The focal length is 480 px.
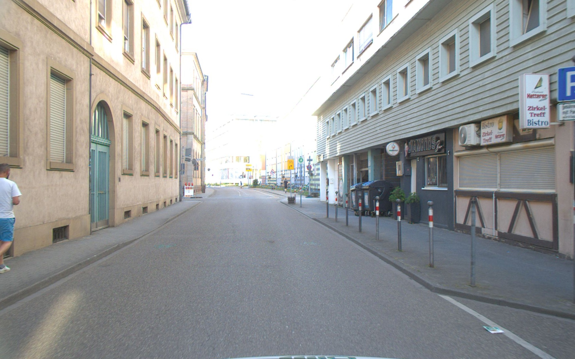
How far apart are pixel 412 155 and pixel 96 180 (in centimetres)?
1119

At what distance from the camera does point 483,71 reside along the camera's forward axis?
1201 centimetres

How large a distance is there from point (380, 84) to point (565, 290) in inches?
580

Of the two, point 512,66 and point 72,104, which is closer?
point 512,66

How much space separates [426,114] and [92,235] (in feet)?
35.2

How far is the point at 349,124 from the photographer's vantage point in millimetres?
26257

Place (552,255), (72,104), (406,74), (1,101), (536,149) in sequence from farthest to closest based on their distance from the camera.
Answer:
(406,74) > (72,104) > (536,149) > (552,255) > (1,101)

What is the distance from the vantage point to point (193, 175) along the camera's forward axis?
4792cm

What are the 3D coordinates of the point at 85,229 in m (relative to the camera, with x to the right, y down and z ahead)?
(-5.63, 1.37, 13.20)

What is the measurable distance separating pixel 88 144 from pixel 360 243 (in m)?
7.90

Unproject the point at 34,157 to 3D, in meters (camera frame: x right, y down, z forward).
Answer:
(-5.40, -0.38, 10.15)

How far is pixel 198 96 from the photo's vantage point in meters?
55.0

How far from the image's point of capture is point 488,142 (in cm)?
1205

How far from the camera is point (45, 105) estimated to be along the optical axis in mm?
10656

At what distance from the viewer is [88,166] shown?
13.4m

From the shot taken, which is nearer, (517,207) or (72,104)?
(517,207)

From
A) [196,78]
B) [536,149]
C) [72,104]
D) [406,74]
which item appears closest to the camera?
[536,149]

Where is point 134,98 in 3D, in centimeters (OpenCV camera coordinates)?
(-622, -291, 1903)

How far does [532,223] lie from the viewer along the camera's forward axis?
1058 centimetres

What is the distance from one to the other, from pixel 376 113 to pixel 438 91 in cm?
619

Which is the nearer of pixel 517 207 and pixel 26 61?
pixel 26 61

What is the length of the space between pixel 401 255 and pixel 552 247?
3024mm

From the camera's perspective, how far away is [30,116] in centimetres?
999
